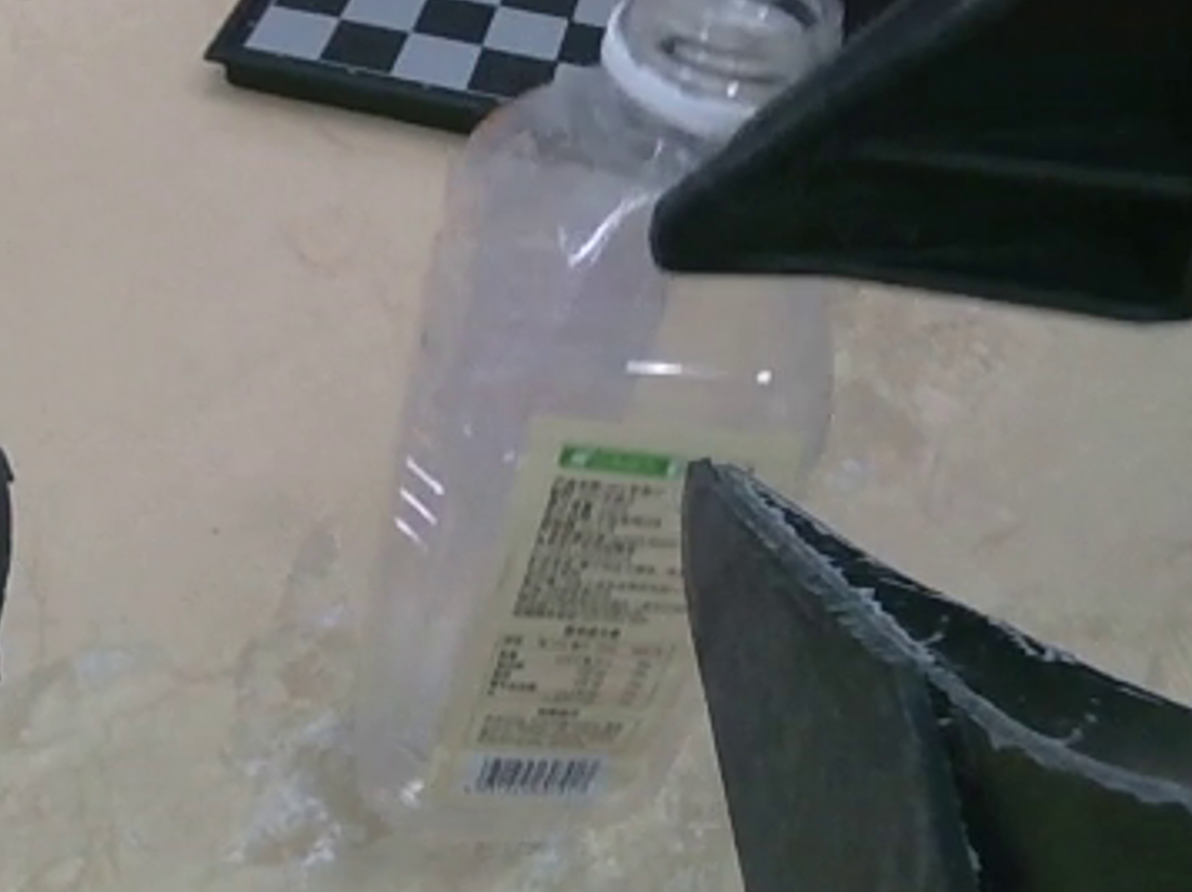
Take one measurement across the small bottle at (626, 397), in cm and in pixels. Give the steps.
True size ≈ 7.8 cm
Edge pixels: (418, 360), (822, 433)
Apparent size = sqrt((822 - 418)^2 + (433 - 360)^2) = 411 px
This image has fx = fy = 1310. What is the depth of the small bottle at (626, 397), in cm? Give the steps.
Distance from the camera = focal length * true size / apparent size = 1310 * 7.8 / 411 = 24.9 cm
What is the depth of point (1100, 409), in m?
0.511
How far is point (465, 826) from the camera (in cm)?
32.7
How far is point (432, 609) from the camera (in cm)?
27.9
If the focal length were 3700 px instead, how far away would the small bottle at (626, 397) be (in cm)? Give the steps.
Distance from the camera = focal length * true size / apparent size = 3700 * 7.8 / 411 = 70.2 cm
